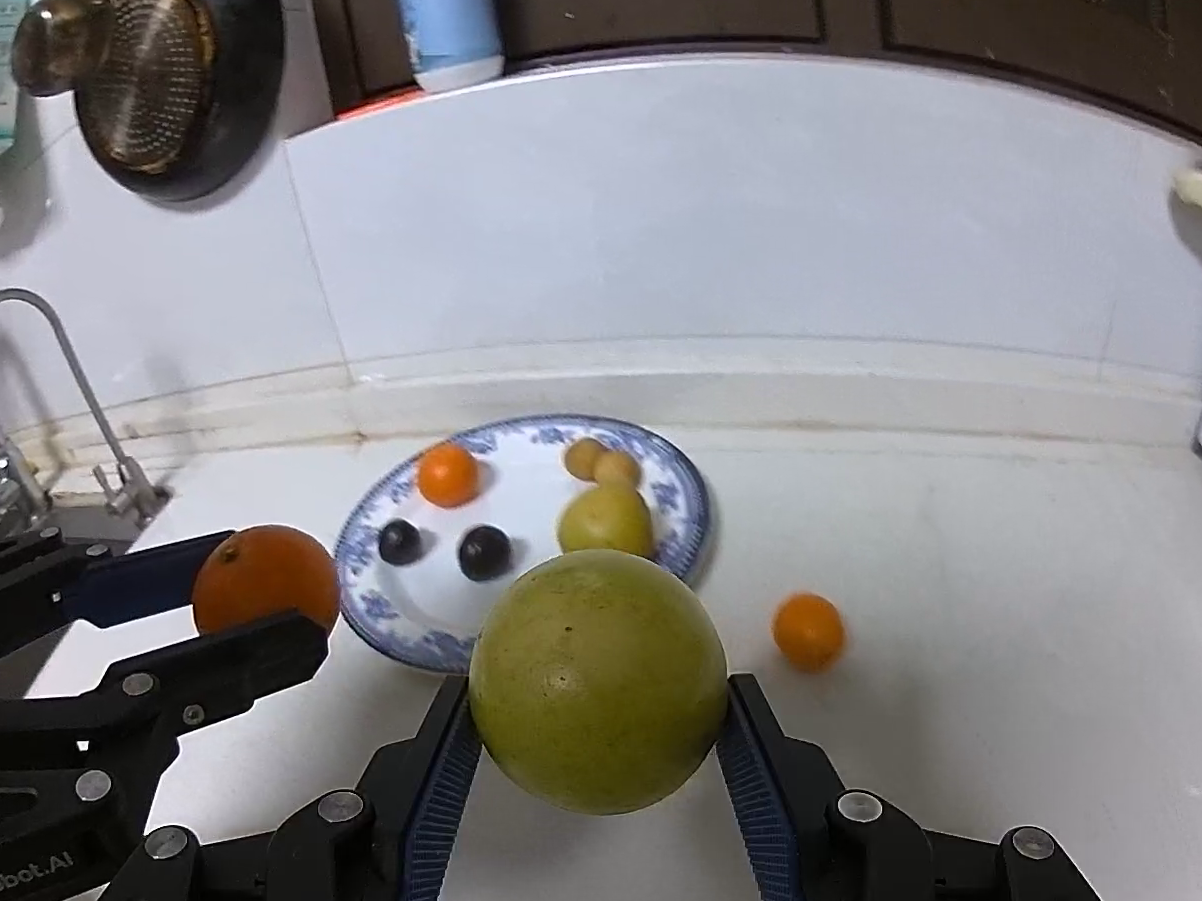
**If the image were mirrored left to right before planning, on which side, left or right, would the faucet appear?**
right

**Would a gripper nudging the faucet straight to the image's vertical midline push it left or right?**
right

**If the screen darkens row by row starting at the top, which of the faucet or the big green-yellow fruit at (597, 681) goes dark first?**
the faucet

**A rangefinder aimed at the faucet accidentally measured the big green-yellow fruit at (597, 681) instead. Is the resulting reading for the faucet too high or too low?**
too low

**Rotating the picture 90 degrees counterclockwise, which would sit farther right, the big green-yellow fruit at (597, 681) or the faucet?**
the big green-yellow fruit

